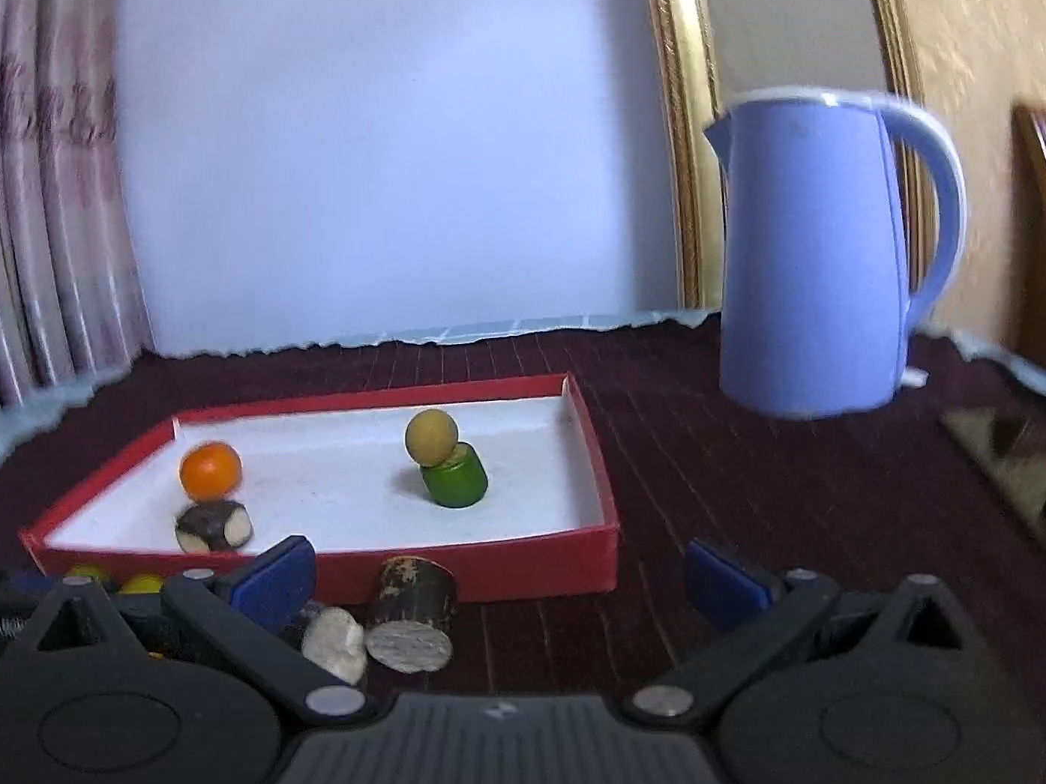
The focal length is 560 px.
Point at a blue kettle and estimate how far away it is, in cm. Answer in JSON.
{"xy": [820, 312], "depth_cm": 33.0}
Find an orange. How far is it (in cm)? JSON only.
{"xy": [208, 471], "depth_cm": 32.4}
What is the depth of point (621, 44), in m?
0.76
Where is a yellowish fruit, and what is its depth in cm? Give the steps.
Location: (433, 431)
Endpoints: (411, 457), (451, 417)
Apparent size = √((451 − 411)² + (457 − 417)²) = 57 px
True size ≈ 2.9 cm
Distance = focal length × true size / apparent size = 560 × 2.9 / 57 = 28.5 cm
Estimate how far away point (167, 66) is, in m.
0.94
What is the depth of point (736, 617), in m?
0.10
